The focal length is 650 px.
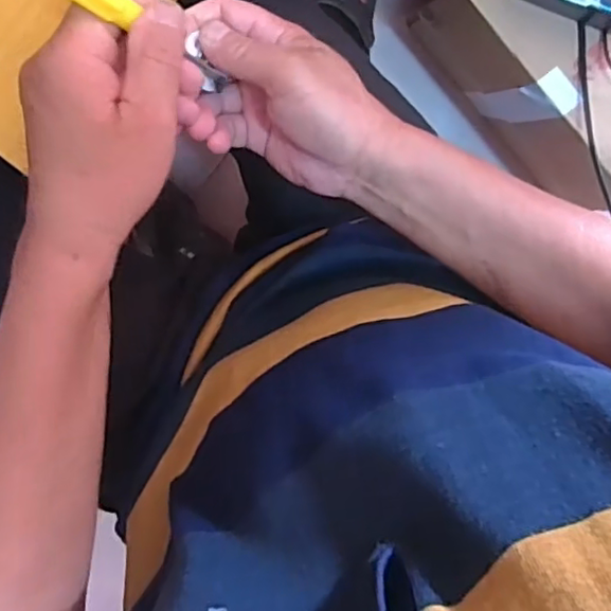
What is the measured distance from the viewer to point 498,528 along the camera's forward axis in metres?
0.23

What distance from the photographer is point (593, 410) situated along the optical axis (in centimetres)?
25.9

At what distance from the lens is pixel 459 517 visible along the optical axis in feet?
0.79

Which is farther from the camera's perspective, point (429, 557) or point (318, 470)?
point (318, 470)

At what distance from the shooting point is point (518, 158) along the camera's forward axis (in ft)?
2.74

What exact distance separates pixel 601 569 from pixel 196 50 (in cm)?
28.9

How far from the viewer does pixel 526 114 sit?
70.1 centimetres

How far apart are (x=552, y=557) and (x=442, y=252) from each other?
0.19 meters

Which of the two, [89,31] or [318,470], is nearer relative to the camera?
[89,31]

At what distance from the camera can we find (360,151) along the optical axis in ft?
1.09

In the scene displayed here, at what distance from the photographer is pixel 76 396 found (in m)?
0.33

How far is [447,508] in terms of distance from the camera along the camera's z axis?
0.25 metres

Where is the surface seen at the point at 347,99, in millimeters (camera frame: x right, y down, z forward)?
(21, -107, 322)

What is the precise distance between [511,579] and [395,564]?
45 millimetres

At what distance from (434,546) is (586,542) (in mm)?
50

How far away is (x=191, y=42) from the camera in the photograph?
0.34 m

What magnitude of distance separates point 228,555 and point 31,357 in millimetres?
125

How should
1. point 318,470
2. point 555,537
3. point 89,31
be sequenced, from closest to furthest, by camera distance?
point 555,537, point 89,31, point 318,470

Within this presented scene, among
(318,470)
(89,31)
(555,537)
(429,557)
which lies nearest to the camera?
(555,537)

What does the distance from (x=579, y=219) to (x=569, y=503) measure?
0.18 metres

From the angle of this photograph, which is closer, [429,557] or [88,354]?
[429,557]

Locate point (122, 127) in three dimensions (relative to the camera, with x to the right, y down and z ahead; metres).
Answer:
(-0.079, -0.078, 0.268)

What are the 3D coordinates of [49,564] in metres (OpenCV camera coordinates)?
(-0.131, 0.127, 0.349)
